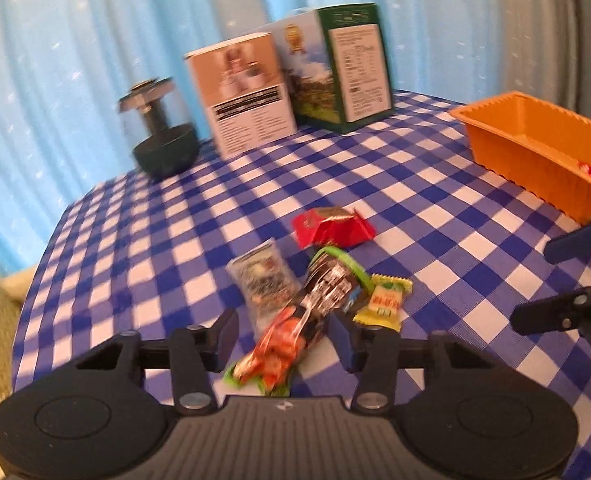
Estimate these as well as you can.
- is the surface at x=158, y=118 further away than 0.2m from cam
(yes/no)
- yes
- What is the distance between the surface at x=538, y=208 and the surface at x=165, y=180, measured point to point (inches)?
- roughly 20.9in
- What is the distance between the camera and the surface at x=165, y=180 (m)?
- roughly 0.468m
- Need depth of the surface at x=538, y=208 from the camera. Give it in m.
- roughly 0.242m
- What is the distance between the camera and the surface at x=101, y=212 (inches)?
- roughly 17.2in
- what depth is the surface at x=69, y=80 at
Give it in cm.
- roughly 53.7cm
